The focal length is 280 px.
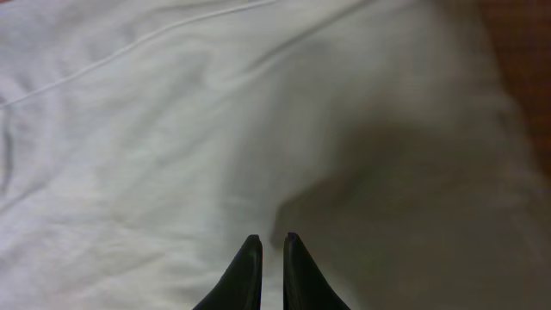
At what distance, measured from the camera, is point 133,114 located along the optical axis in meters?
0.141

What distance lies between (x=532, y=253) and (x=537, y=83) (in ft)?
0.201

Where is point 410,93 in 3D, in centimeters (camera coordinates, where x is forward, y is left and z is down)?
(11.2, -5.5, -2.4)

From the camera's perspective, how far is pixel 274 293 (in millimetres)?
119

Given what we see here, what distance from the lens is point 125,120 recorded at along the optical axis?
0.466ft

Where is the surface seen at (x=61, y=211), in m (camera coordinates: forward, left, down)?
(0.149, 0.114, 0.031)

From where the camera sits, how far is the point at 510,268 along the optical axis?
102mm

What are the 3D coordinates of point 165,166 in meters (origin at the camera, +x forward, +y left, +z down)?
(0.135, 0.052, 0.006)

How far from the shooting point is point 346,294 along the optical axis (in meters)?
0.115

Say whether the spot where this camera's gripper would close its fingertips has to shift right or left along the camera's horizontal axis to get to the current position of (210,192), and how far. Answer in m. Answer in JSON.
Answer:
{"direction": "left", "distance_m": 0.029}

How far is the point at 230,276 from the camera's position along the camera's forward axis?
6.4 centimetres

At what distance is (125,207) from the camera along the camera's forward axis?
13.9 cm

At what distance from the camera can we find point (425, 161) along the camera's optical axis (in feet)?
0.362

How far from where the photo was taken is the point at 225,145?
12.9 centimetres

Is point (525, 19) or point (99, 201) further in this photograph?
point (99, 201)

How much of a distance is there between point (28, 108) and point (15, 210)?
0.194 ft

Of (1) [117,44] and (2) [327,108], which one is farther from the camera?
(1) [117,44]

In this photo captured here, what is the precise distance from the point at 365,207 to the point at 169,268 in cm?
9.4

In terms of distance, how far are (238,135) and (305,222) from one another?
48 millimetres

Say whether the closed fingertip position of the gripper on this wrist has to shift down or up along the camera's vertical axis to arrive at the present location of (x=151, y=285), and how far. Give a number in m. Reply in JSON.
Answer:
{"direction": "down", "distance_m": 0.028}

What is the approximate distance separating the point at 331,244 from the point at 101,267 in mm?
116

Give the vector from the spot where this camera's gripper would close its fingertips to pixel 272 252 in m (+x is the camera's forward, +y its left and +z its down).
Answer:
(0.026, 0.000, 0.008)

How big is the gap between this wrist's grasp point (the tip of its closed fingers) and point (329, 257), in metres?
0.034

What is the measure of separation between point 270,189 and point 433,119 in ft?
0.236

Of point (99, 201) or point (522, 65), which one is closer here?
point (522, 65)
